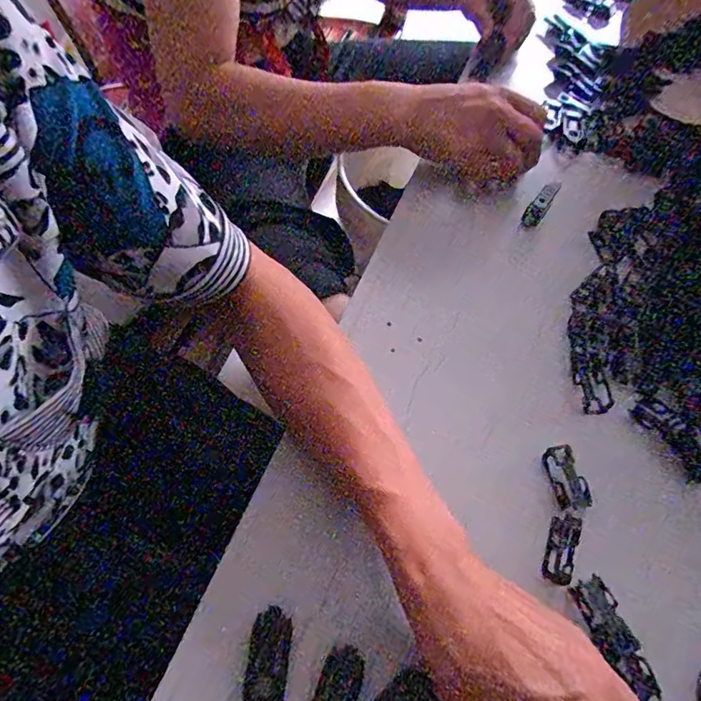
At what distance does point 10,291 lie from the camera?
226mm

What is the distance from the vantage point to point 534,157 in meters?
0.41

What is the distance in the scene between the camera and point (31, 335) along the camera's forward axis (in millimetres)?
242

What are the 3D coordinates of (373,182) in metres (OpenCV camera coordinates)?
(0.047, -0.342, 0.959)

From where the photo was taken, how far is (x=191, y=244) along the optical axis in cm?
25.7

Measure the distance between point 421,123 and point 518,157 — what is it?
9.2cm

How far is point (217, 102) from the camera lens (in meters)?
0.50

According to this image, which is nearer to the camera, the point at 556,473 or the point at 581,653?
the point at 581,653

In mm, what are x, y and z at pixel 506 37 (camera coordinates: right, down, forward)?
(181, -364, 549)

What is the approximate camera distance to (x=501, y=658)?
210 mm

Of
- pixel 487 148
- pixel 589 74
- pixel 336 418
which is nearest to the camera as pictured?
pixel 336 418

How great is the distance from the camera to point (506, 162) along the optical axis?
0.42m

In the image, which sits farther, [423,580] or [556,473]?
[556,473]

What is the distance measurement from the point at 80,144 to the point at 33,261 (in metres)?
0.06

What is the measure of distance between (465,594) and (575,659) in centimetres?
5.3

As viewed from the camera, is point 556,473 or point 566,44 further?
point 566,44

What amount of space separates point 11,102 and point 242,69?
32.8cm

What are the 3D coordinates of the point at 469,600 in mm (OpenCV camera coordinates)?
(57, 119, 225)

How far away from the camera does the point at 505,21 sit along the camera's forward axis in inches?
20.89

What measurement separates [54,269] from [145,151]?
74mm

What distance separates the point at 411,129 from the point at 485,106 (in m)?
0.07

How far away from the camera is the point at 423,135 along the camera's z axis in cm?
43.6

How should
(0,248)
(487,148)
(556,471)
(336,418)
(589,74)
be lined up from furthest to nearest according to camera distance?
(589,74), (487,148), (556,471), (336,418), (0,248)
